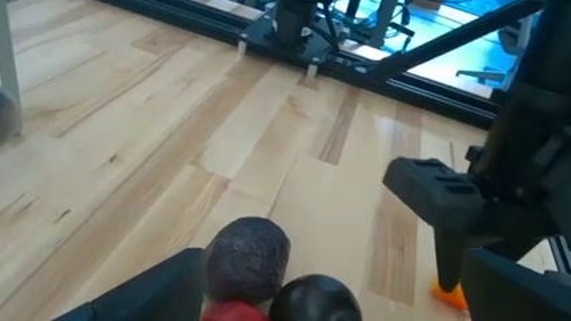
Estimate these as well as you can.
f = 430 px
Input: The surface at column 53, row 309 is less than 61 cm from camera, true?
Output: yes
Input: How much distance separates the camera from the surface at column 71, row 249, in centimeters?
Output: approximately 30.3 cm
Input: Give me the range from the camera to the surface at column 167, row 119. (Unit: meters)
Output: approximately 0.464 m
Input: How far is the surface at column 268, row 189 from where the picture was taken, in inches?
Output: approximately 15.9 in
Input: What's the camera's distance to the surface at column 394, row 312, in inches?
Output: approximately 12.5 in
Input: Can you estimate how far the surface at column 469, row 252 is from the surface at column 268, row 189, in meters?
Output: approximately 0.308 m
